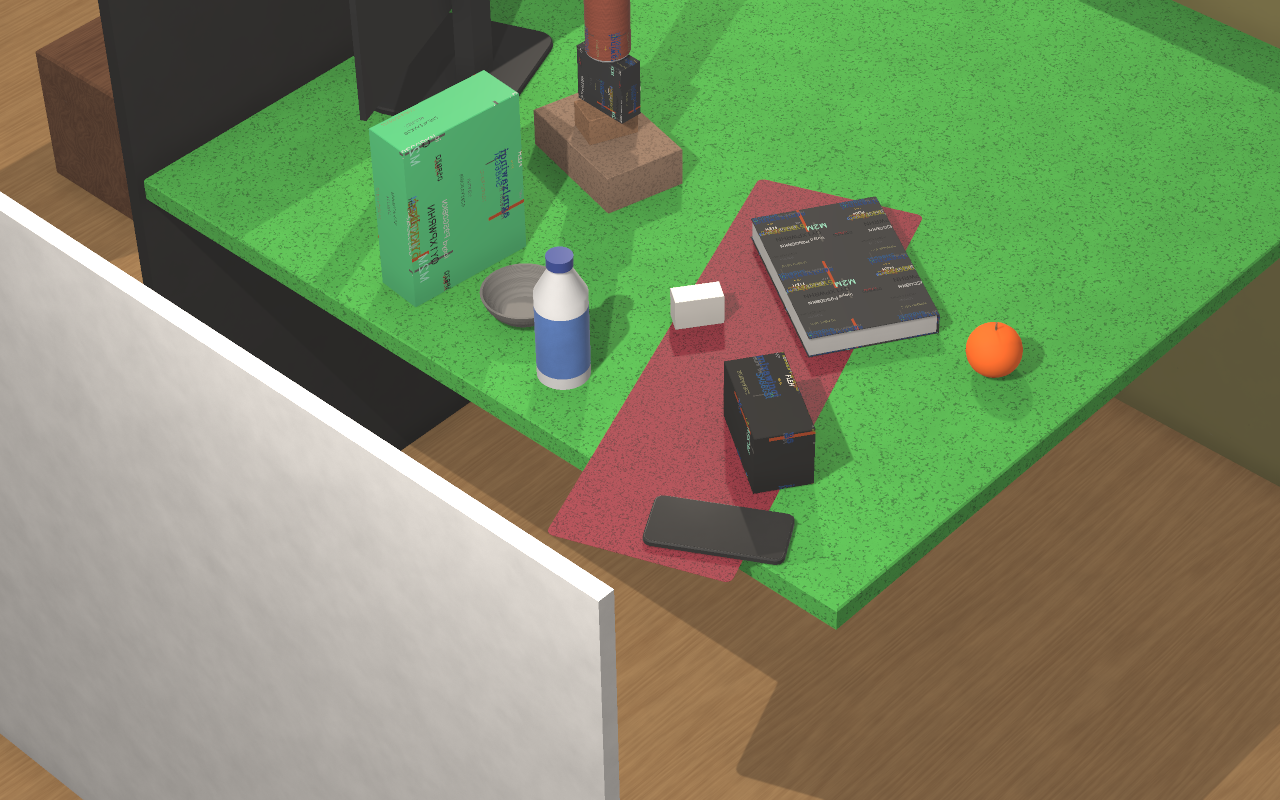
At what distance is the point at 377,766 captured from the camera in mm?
3072

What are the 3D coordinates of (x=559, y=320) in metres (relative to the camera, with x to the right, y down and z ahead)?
(-0.086, -0.085, 3.173)

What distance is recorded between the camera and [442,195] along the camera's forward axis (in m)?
3.281

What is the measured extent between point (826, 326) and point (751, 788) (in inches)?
28.23

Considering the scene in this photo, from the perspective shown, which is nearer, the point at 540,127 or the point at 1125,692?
the point at 540,127

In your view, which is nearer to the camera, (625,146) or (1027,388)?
(1027,388)

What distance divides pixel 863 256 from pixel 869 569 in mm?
474

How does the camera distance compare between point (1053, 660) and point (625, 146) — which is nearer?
point (625, 146)

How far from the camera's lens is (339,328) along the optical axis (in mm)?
3947

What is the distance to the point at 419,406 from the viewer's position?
4.166m

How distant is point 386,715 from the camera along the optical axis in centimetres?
299.7

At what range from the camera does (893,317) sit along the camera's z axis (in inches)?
129.10

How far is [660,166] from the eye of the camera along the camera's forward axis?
11.394 feet

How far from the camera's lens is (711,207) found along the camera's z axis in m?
3.476

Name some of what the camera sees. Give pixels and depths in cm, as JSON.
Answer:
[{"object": "phone", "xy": [719, 530], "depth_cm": 305.8}, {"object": "book", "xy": [844, 276], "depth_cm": 333.4}]

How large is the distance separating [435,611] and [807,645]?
1.158 m

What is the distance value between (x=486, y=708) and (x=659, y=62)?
1.128 meters

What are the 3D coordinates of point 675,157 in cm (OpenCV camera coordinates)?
(4.2, -28.4, 347.8)
